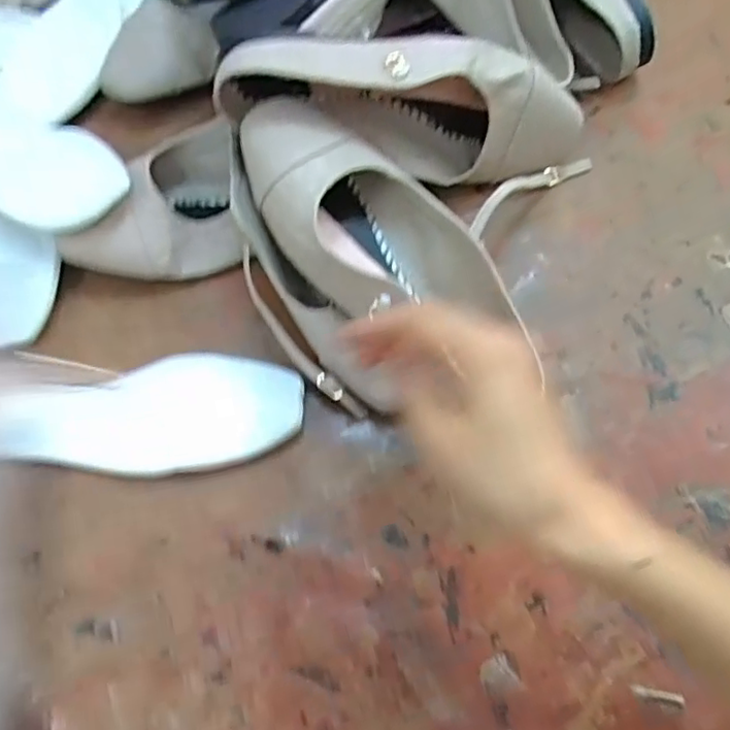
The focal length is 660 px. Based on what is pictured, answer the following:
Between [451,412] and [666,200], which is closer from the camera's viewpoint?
[451,412]

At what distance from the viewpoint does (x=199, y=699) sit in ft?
1.243

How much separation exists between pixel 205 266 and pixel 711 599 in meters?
0.362

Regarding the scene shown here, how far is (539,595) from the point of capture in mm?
392

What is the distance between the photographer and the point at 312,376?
428 mm

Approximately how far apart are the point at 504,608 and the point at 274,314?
231mm

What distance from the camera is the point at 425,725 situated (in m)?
0.370

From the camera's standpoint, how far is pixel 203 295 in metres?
0.476

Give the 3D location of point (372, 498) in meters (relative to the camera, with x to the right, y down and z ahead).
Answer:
(0.005, 0.084, 0.415)

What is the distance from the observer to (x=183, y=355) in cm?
44.1

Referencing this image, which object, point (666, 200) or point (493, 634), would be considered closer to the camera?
point (493, 634)

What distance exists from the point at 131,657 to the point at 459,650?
0.635 ft

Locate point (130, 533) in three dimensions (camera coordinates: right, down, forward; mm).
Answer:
(-145, 104, 406)

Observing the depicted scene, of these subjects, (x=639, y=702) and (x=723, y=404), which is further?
(x=723, y=404)

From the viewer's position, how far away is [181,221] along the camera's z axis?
0.456m

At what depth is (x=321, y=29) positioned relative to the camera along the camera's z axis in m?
0.442

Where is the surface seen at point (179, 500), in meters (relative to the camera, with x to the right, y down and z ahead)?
(-0.117, 0.085, 0.414)

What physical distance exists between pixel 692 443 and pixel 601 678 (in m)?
0.156

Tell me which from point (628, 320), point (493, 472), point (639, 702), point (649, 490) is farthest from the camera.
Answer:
point (628, 320)

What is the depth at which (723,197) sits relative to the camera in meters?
0.486

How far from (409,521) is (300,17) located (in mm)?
332

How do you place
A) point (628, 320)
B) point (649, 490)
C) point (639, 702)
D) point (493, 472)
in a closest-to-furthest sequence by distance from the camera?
point (493, 472) < point (639, 702) < point (649, 490) < point (628, 320)

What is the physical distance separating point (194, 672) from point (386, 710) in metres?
0.114
